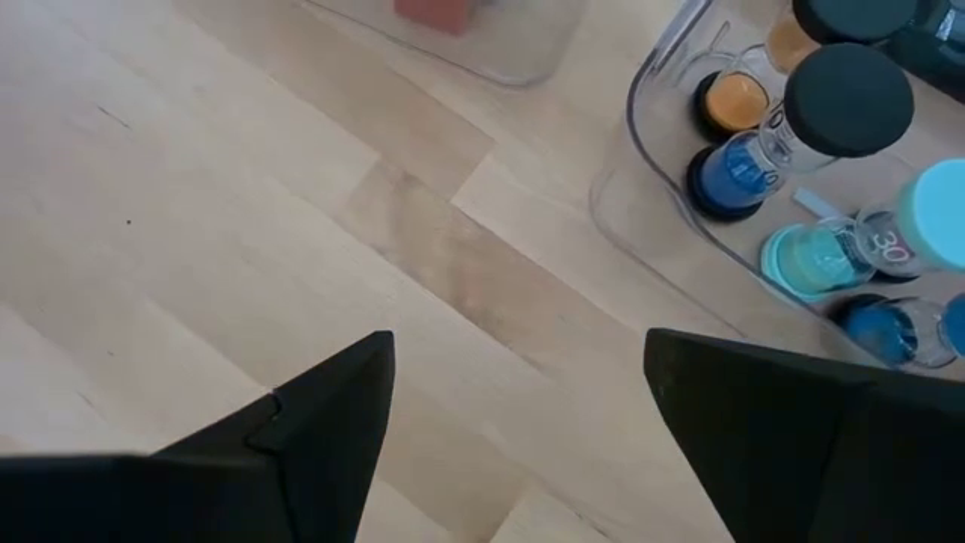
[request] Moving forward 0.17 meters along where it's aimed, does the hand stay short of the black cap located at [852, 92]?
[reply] Nope.
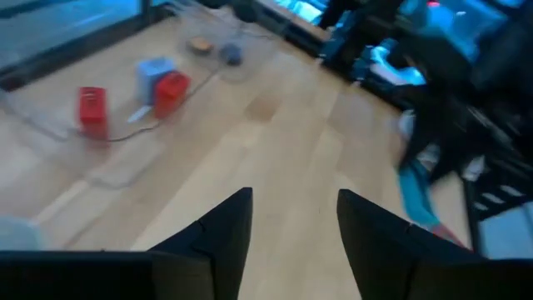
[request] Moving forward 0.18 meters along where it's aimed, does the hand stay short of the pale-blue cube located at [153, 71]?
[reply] Yep.
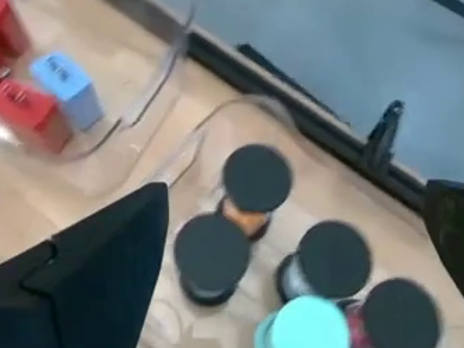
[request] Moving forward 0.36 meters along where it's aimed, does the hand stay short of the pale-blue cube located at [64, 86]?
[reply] Nope.
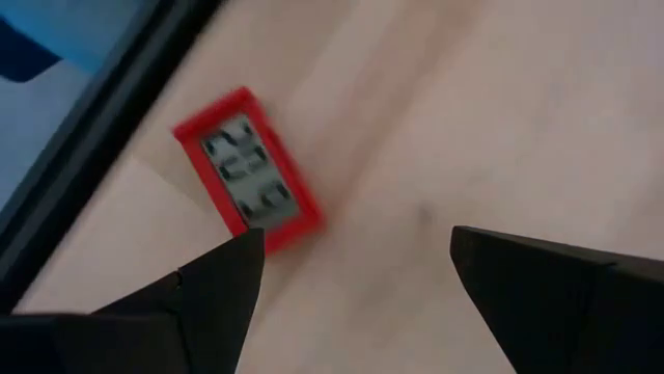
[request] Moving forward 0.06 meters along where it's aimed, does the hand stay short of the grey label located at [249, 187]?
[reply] Nope.
